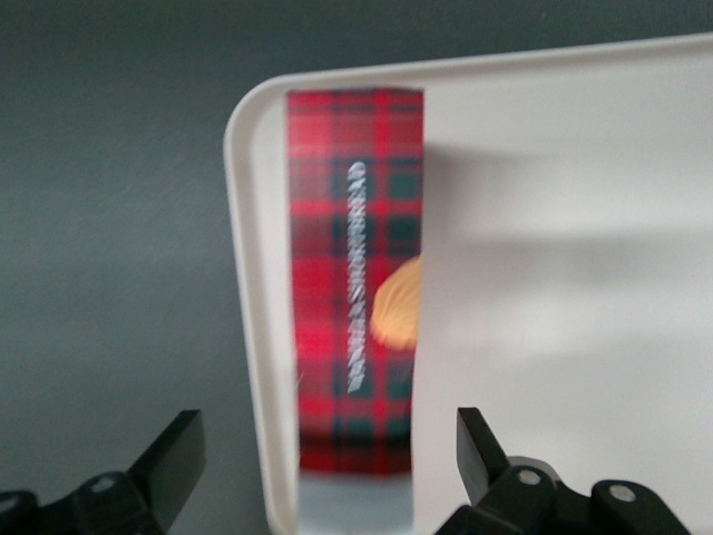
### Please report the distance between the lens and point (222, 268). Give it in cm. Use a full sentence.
The depth of point (222, 268) is 23.9cm.

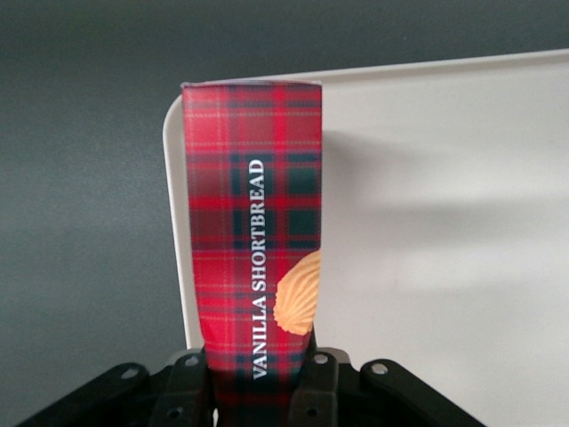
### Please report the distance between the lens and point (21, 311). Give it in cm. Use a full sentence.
The depth of point (21, 311) is 25.1cm.

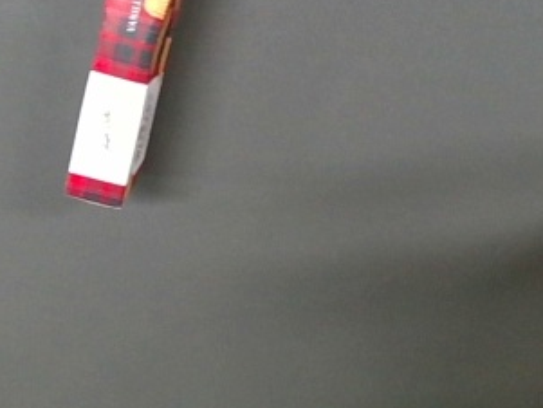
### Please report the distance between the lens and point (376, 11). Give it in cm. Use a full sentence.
The depth of point (376, 11) is 55.6cm.

